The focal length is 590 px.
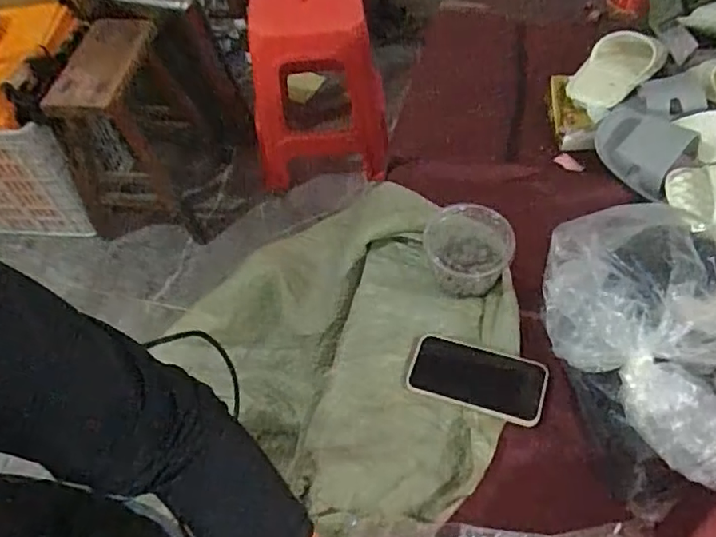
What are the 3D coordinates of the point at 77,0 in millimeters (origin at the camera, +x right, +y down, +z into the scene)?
(-661, -634, 1444)

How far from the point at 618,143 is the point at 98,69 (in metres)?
1.161

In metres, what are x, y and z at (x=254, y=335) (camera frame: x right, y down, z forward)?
(-0.169, 0.110, 0.981)

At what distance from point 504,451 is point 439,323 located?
0.172 metres

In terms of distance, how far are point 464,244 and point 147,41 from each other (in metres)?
1.051

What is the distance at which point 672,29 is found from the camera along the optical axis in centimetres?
98.7

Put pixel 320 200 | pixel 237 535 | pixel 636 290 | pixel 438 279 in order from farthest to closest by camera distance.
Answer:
pixel 320 200
pixel 438 279
pixel 636 290
pixel 237 535

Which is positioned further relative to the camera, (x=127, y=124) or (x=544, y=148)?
(x=127, y=124)

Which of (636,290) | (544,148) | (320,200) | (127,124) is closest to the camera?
(636,290)

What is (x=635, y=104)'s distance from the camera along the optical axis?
87.1 cm

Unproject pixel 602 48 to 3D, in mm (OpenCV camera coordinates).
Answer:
(405, -364, 944)

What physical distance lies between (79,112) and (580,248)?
3.637ft

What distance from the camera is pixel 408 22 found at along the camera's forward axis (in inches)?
72.78

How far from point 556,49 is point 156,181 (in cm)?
99.0

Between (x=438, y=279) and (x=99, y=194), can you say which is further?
(x=99, y=194)

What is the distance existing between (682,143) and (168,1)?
1103 millimetres

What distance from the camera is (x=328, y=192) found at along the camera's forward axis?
157.3 cm

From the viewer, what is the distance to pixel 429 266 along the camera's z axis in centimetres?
77.1

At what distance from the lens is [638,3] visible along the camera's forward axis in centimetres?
105.5

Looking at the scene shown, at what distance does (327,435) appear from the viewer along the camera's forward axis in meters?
0.670

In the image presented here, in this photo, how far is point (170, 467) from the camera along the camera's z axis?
0.372 m

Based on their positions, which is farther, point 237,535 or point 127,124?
point 127,124

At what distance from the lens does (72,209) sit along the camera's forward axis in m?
1.507
